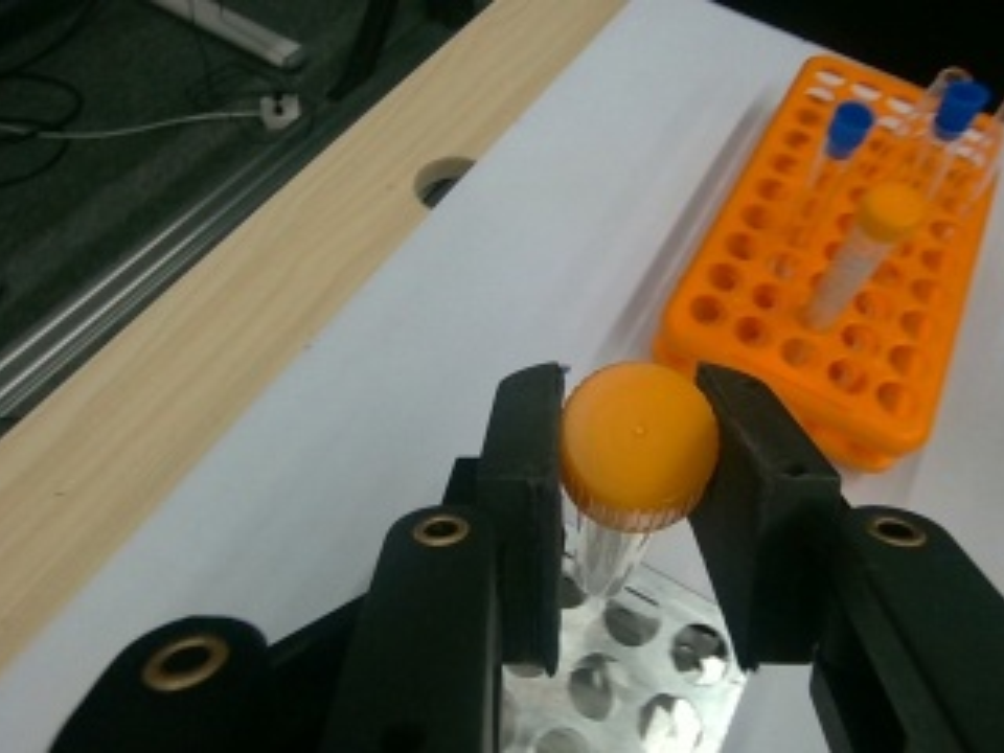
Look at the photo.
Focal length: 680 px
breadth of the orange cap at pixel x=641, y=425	0.020 m
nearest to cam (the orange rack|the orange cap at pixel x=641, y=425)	the orange cap
